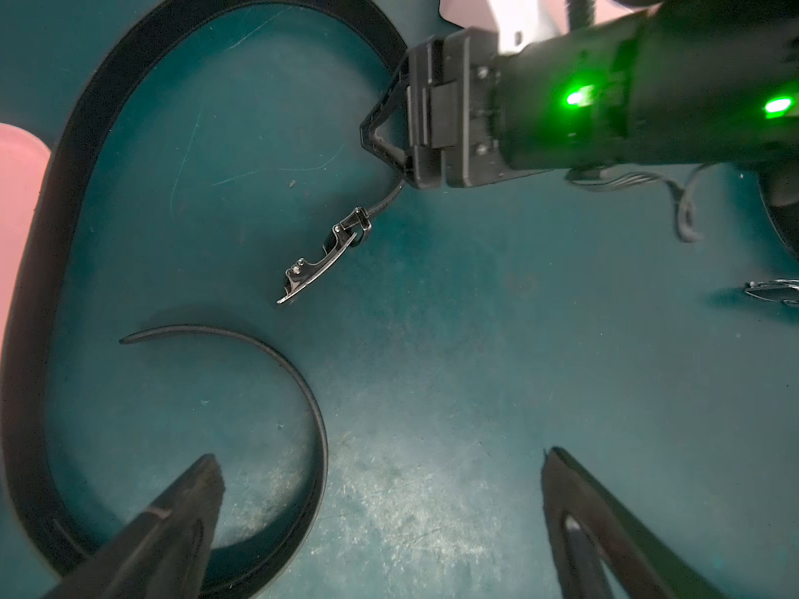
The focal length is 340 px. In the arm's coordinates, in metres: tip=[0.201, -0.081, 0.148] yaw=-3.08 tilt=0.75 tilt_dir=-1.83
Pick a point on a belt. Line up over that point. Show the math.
Belt: at (65, 545)
Going straight down, the gripper lands at: (312, 421)
Gap right in the picture ≈ -0.126 m
Gap up in the picture ≈ -0.052 m
Picture right, in the arm's axes = (cos(yaw), sin(yaw)) = (cos(-3.08), sin(-3.08)) = (-0.998, -0.062)
Picture up, in the arm's axes = (-sin(yaw), cos(yaw)) = (0.062, -0.998)
Move = gap right × picture right + gap up × picture up = -0.126 × (-0.998, -0.062) + (-0.052) × (0.062, -0.998) = (0.123, 0.060) m
Target = tip + move = (0.201, -0.081) + (0.123, 0.060) = (0.324, -0.021) m
Distance to move = √(0.123² + 0.060²) = 0.137 m
Lined up already (within 0.02 m)? 0.137 ≥ 0.02, so no
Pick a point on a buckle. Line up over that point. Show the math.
Buckle: at (351, 229)
Going straight down, the gripper lands at: (312, 421)
Gap right in the picture ≈ 0.025 m
Gap up in the picture ≈ 0.130 m
Picture right, in the arm's axes = (cos(yaw), sin(yaw)) = (cos(-3.08), sin(-3.08)) = (-0.998, -0.062)
Picture up, in the arm's axes = (-sin(yaw), cos(yaw)) = (0.062, -0.998)
Move = gap right × picture right + gap up × picture up = 0.025 × (-0.998, -0.062) + 0.130 × (0.062, -0.998) = (-0.017, -0.131) m
Target = tip + move = (0.201, -0.081) + (-0.017, -0.131) = (0.184, -0.212) m
Distance to move = √((-0.017)² + (-0.131)²) = 0.132 m
Lined up already (within 0.02 m)? 0.132 ≥ 0.02, so no
